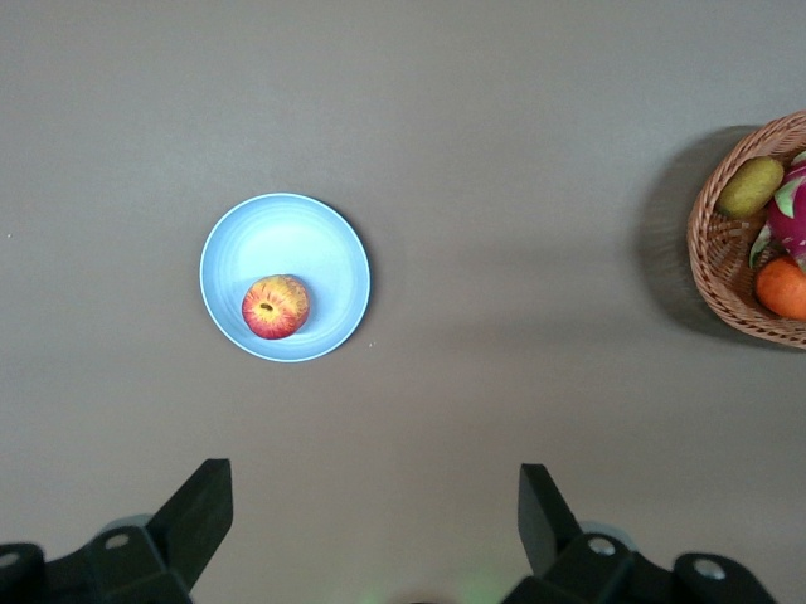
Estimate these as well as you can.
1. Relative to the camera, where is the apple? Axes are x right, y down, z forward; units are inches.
(-5.8, 0.0, 21.2)
